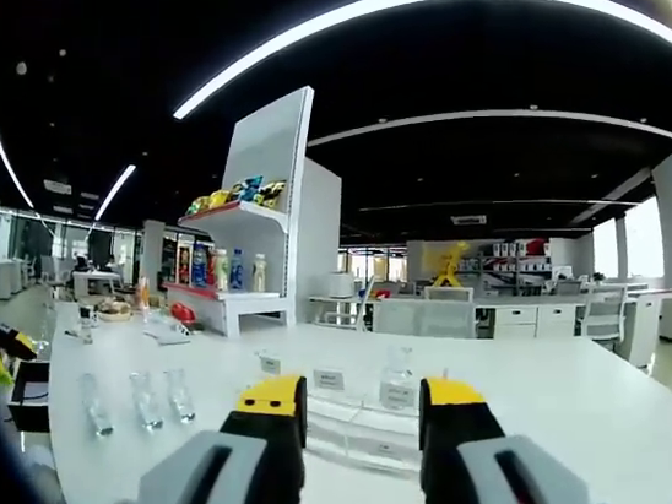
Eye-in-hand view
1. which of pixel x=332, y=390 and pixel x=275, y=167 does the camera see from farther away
pixel x=275, y=167
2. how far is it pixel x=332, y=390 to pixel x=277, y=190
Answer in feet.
approximately 3.5 ft
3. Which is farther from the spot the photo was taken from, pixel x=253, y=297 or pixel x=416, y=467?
pixel x=253, y=297
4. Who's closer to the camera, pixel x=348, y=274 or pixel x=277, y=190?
pixel x=277, y=190
